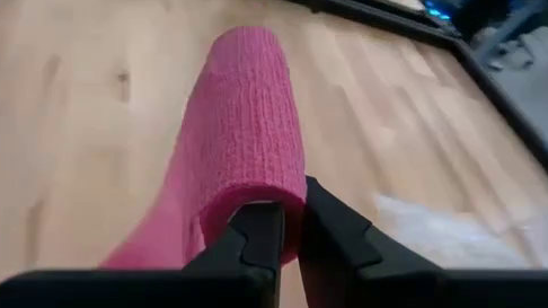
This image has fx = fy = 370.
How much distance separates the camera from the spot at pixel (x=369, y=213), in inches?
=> roughly 12.3 inches
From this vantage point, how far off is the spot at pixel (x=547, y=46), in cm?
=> roughly 433.6 centimeters
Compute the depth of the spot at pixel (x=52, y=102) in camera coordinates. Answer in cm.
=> roughly 24.2 centimeters
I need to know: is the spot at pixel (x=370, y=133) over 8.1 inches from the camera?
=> yes
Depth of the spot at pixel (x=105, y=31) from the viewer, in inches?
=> roughly 12.1 inches
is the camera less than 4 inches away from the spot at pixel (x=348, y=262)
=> yes
